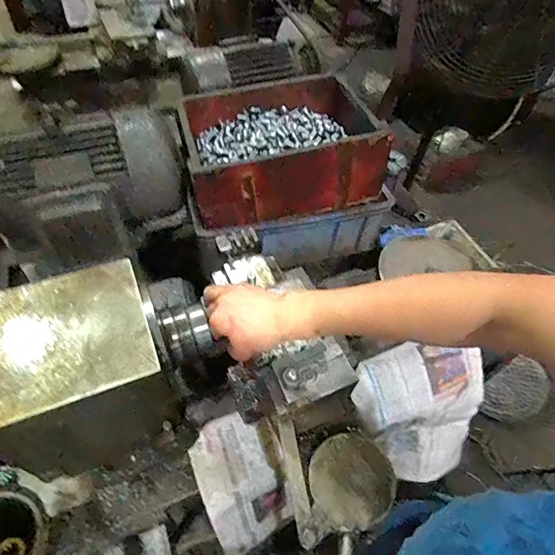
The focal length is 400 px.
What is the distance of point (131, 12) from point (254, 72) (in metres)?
0.450

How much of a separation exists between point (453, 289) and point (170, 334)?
0.312m

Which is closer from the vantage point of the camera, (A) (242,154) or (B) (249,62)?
(A) (242,154)

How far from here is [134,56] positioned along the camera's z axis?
1.070 meters

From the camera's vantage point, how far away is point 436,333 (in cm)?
37.6

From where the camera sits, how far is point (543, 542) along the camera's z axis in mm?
248

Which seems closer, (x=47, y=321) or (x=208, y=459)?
(x=47, y=321)

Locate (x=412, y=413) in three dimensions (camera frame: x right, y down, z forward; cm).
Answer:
(24.0, 24.1, 72.0)

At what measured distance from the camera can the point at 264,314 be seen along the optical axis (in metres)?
0.439

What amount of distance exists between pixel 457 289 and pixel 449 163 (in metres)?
2.207

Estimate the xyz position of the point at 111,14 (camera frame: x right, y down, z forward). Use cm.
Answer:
(-46.6, -74.1, 114.0)

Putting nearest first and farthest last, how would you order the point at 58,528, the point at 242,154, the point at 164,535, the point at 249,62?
the point at 58,528
the point at 164,535
the point at 242,154
the point at 249,62

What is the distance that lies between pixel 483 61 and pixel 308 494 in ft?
6.521

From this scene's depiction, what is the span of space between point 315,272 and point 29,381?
606 millimetres

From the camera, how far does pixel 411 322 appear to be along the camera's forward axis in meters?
0.382

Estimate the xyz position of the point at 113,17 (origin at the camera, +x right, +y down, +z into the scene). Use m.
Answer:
(-0.466, -0.737, 1.148)

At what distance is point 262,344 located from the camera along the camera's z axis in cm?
43.9

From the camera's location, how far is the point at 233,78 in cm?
93.3

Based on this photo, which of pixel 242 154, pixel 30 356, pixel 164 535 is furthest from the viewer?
pixel 242 154

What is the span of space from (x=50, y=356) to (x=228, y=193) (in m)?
0.402

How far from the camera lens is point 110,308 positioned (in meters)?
0.444

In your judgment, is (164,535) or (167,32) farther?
(167,32)

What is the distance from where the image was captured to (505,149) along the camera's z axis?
232.8cm
